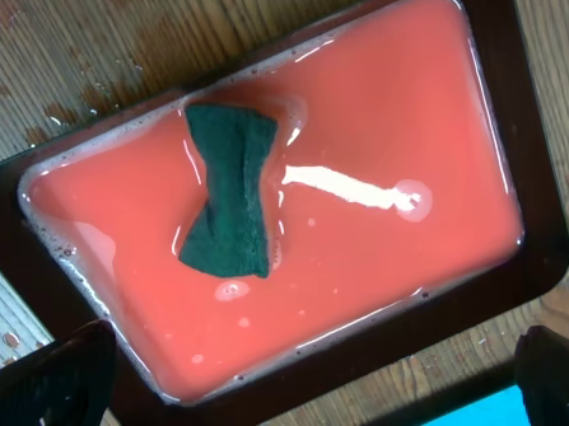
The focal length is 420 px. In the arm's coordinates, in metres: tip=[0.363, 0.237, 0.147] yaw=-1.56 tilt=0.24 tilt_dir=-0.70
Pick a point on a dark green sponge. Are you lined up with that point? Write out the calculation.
Dark green sponge: pixel (229, 190)
Where the gripper would land: (277, 188)
Error right in the picture ≈ -0.025 m
Error up in the picture ≈ 0.006 m
Picture right, in the arm's axes = (cos(yaw), sin(yaw)) = (cos(-1.56), sin(-1.56)) = (0.011, -1.000)
Picture up, in the arm's axes = (-sin(yaw), cos(yaw)) = (1.000, 0.011)
Move = error right × picture right + error up × picture up = -0.025 × (0.011, -1.000) + 0.006 × (1.000, 0.011) = (0.006, 0.025) m
Goal = tip + move = (0.363, 0.237) + (0.006, 0.025) = (0.369, 0.262) m
Length of the move = √(0.006² + 0.025²) = 0.026 m
Lined up (within 0.02 m)? 0.026 ≥ 0.02, so no
